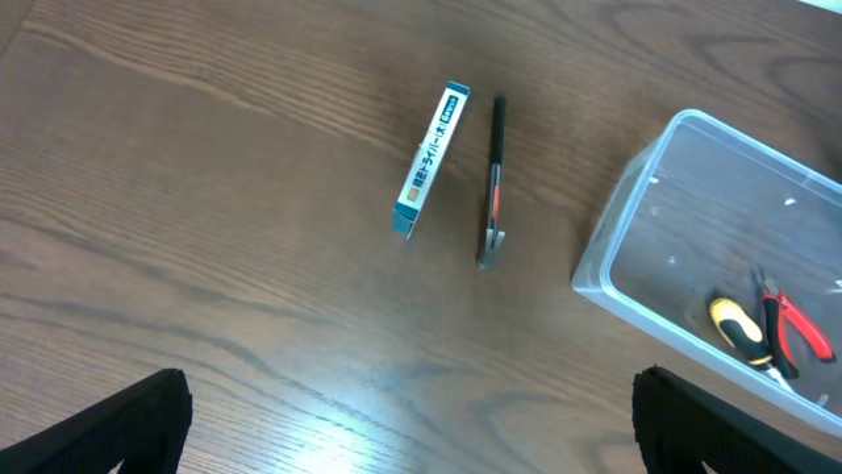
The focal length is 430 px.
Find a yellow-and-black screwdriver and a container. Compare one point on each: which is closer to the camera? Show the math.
Yellow-and-black screwdriver: at (738, 328), depth ~ 41.4 cm
Container: at (720, 210), depth ~ 45.9 cm
Comparison: 41.4 < 45.9
Closer to the camera: yellow-and-black screwdriver
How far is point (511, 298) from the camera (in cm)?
43.0
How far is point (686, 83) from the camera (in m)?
0.49
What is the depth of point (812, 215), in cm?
46.3
